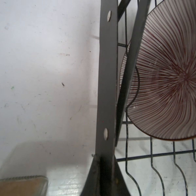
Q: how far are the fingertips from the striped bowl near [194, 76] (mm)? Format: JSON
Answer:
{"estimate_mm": 113}
